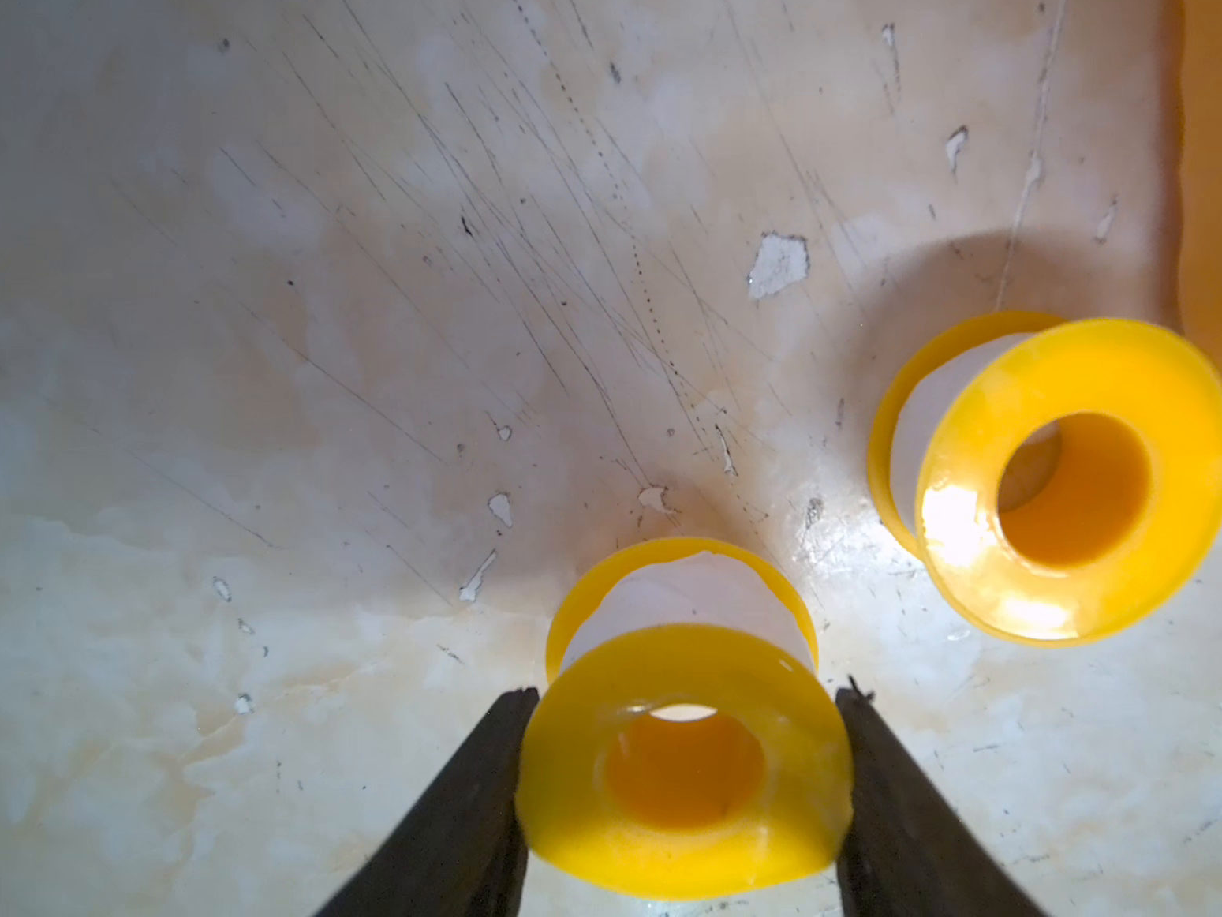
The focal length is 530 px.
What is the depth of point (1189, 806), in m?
0.136
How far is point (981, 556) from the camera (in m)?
0.094
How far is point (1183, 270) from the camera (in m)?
0.102
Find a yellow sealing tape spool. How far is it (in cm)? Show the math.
Pixel: (1059, 570)
Edges: (1037, 644), (1063, 323)
Size in pixels = sqrt((1063 - 1037)^2 + (644 - 323)^2) = 322 px
Physical size: about 5.5 cm
Distance = focal length * physical size / size in pixels = 530 * 5.5 / 322 = 9.1 cm
